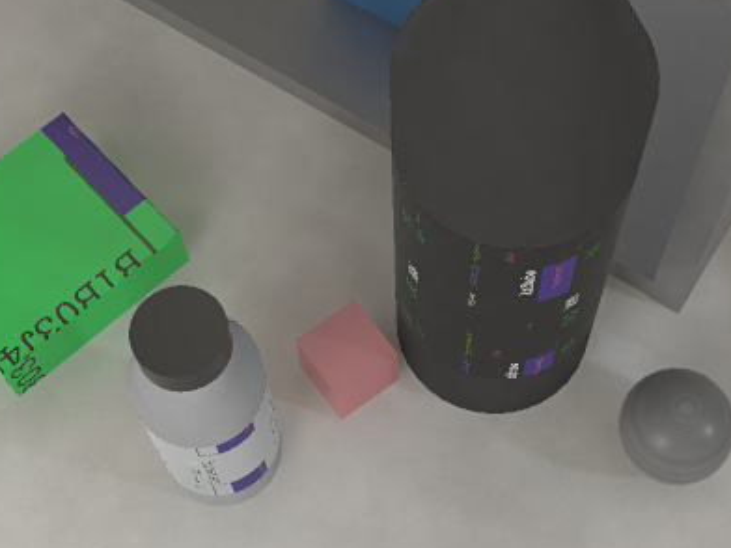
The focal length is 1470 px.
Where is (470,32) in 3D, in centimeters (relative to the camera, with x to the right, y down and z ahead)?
(2.7, -6.1, 36.8)

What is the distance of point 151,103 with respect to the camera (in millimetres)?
624

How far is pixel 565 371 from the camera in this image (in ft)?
1.806

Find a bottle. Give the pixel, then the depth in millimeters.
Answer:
[521,97], 373 millimeters

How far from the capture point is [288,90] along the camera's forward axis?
0.622 metres

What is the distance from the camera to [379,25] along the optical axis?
0.621 m

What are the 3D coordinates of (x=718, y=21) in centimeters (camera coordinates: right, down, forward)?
(15.1, -10.8, 61.7)

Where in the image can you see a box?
(41, 252)

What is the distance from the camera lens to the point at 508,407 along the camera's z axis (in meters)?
0.557

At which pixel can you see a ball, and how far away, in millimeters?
[677, 425], 516 millimeters

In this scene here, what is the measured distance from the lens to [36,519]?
553 millimetres

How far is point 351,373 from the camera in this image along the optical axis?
1.782ft

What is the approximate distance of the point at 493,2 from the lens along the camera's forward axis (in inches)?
14.12
